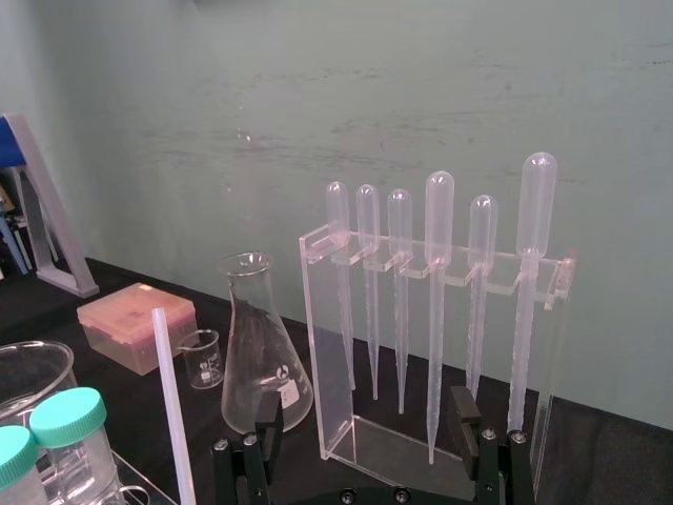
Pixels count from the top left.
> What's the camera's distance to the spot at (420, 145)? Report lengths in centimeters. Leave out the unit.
64.9
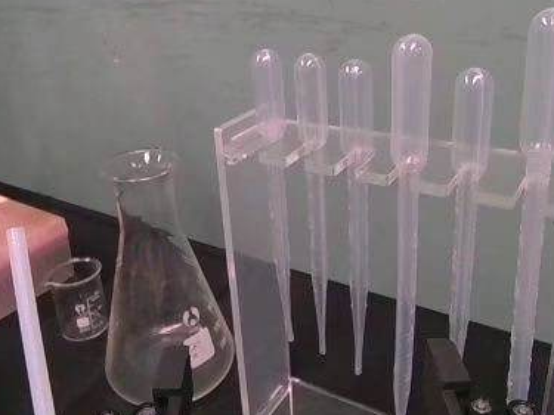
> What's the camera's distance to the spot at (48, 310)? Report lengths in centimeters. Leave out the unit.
47.0
